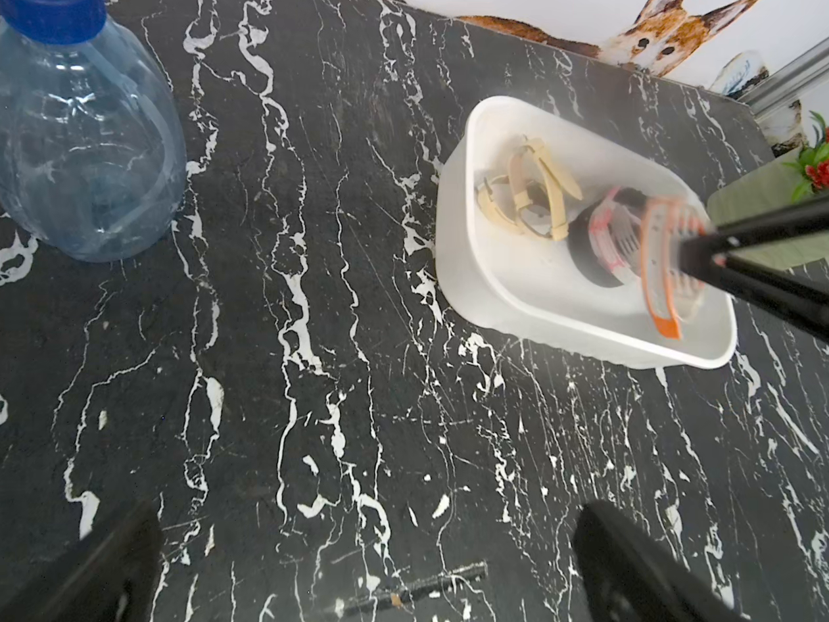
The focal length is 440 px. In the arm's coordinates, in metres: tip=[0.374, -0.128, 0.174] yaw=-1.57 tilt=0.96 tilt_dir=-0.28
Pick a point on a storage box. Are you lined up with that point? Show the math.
Storage box: at (450, 230)
Going straight down, the gripper lands at: (254, 506)
Offset right in the picture ~ 0.110 m
Offset up in the picture ~ 0.159 m
Picture right, in the arm's axes = (cos(yaw), sin(yaw)) = (cos(-1.57), sin(-1.57)) = (0.001, -1.000)
Picture up, in the arm's axes = (-sin(yaw), cos(yaw)) = (1.000, 0.001)
Move = offset right * picture right + offset up * picture up = 0.110 * (0.001, -1.000) + 0.159 * (1.000, 0.001) = (0.159, -0.110) m
Target = tip + move = (0.374, -0.128) + (0.159, -0.110) = (0.533, -0.238) m
Distance to move = sqrt(0.159**2 + (-0.110)**2) = 0.193 m
Lined up (within 0.02 m)? 0.193 >= 0.02, so no
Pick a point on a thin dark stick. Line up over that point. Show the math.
Thin dark stick: at (422, 585)
Going straight down, the gripper lands at: (254, 506)
Offset right in the picture ~ 0.098 m
Offset up in the picture ~ -0.039 m
Picture right, in the arm's axes = (cos(yaw), sin(yaw)) = (cos(-1.57), sin(-1.57)) = (0.001, -1.000)
Picture up, in the arm's axes = (-sin(yaw), cos(yaw)) = (1.000, 0.001)
Move = offset right * picture right + offset up * picture up = 0.098 * (0.001, -1.000) + (-0.039) * (1.000, 0.001) = (-0.039, -0.098) m
Target = tip + move = (0.374, -0.128) + (-0.039, -0.098) = (0.335, -0.226) m
Distance to move = sqrt((-0.039)**2 + (-0.098)**2) = 0.105 m
Lined up before the move (within 0.02 m)? 0.105 >= 0.02, so no
